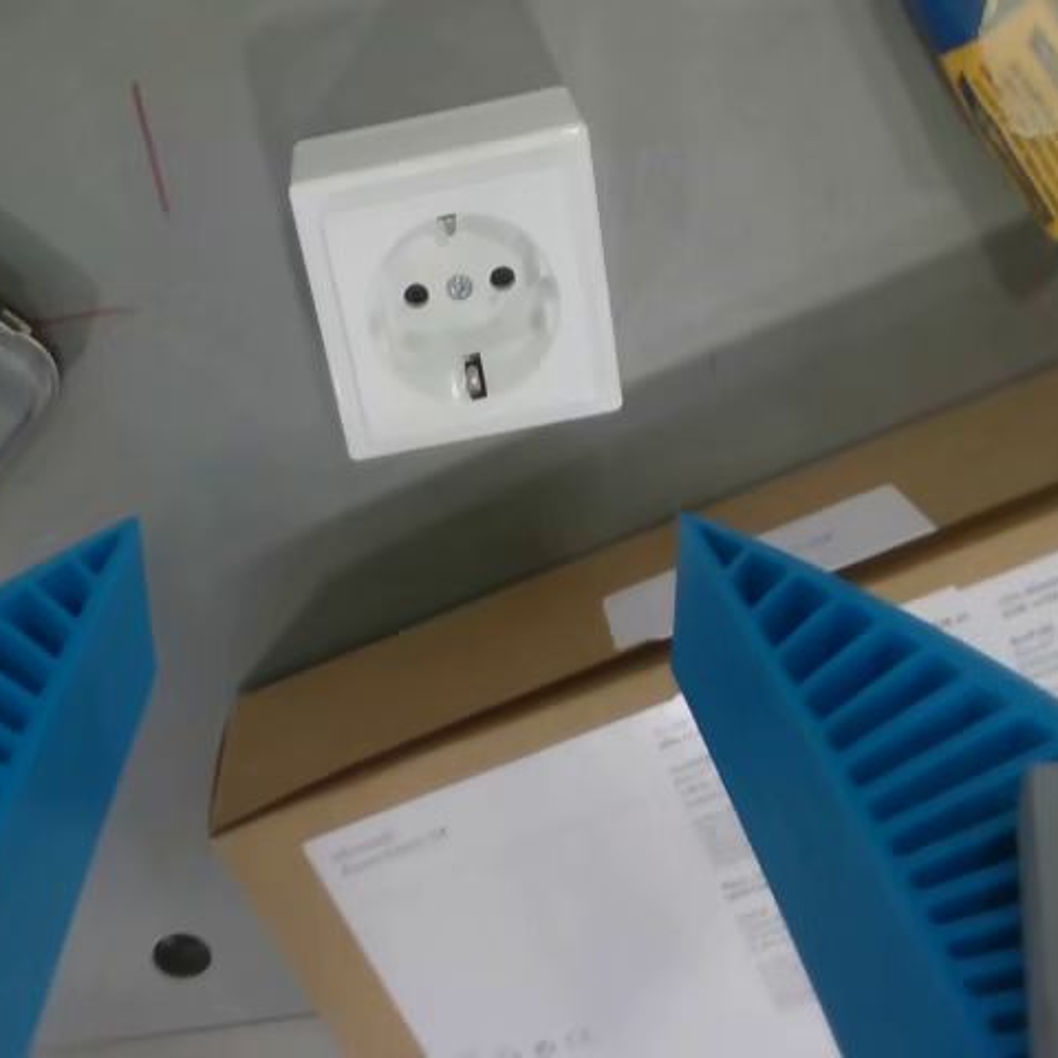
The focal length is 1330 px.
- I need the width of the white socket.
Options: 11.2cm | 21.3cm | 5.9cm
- 5.9cm
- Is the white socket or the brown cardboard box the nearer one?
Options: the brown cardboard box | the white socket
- the white socket
